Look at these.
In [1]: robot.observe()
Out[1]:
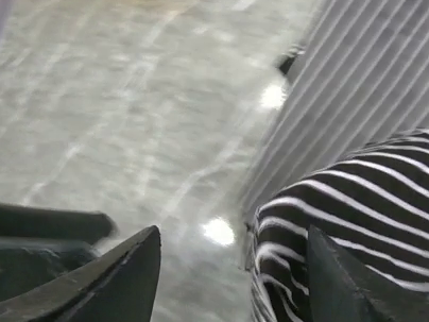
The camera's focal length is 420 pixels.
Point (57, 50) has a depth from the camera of 0.49 metres.
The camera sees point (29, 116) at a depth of 0.50 metres.
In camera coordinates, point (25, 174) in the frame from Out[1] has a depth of 0.49 metres.
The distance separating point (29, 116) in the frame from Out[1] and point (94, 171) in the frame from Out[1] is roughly 0.12 metres.
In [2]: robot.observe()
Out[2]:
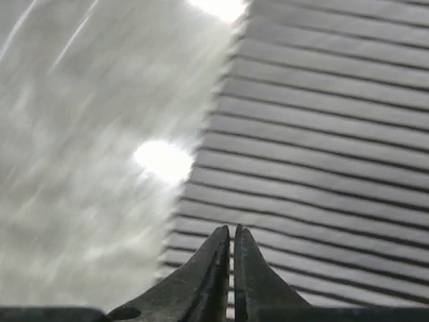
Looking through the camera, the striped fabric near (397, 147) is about 0.20 metres away.
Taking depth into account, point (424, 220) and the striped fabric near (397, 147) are 0.04 metres apart.
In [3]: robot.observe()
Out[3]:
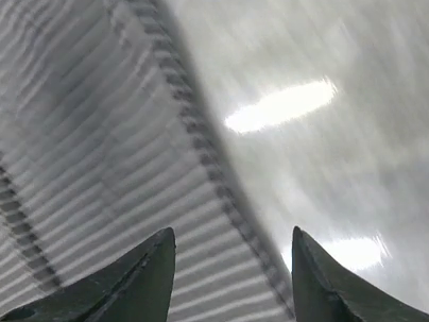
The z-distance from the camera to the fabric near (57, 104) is 0.29 metres.
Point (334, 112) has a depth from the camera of 0.20 metres.
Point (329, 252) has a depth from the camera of 0.21 metres.
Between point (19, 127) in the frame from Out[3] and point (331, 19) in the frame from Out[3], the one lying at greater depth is point (19, 127) in the frame from Out[3].
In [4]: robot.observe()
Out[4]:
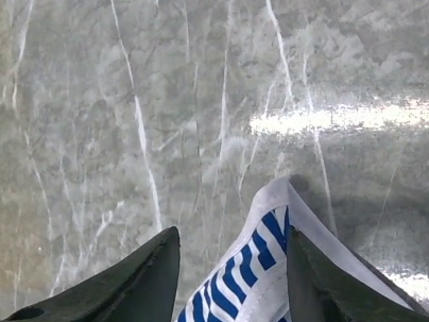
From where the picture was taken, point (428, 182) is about 0.15 metres away.
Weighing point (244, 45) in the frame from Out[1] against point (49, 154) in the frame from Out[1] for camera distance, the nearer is point (244, 45) in the frame from Out[1].
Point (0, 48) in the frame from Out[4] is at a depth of 0.34 metres.
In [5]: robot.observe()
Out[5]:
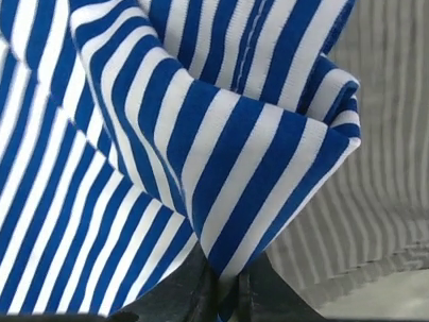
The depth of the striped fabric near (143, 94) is 0.12 metres.
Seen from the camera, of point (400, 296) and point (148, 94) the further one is point (400, 296).
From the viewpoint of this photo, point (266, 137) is 0.11 metres away.
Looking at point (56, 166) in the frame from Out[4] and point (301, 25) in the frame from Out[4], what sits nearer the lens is point (301, 25) in the frame from Out[4].
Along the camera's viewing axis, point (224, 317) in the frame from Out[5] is 0.11 metres out.
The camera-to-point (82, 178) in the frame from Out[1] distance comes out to 0.45 metres.
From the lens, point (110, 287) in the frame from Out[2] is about 0.26 metres away.
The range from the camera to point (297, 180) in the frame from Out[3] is 0.22 metres.
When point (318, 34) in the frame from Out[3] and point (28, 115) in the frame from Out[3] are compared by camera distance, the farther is point (28, 115) in the frame from Out[3].
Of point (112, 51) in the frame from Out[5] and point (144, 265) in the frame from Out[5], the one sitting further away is point (144, 265) in the frame from Out[5].
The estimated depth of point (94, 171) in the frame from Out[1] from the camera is 0.44 metres.
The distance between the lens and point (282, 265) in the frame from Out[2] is 0.23 metres.
